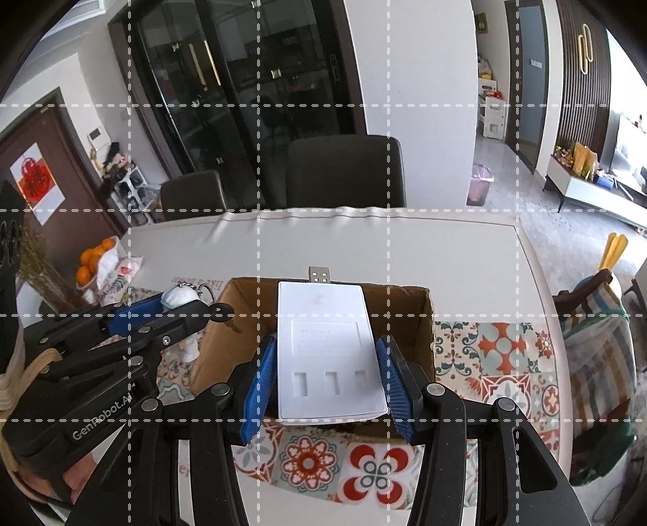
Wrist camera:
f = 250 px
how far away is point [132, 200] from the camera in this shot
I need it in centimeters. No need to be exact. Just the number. 159
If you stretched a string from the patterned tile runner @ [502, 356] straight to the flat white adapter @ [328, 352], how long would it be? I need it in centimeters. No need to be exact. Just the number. 34
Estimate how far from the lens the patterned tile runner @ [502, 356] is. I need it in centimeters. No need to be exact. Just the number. 30
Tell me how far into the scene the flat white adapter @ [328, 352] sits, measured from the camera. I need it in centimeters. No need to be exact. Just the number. 11
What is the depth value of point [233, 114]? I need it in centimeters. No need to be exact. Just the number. 125
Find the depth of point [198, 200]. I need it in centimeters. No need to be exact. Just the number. 75
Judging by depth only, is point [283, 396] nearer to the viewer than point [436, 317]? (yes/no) yes
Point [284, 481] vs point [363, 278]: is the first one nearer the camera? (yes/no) yes
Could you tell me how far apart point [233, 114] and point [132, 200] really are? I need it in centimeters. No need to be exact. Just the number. 120
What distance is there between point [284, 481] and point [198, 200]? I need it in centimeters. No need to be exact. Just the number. 83
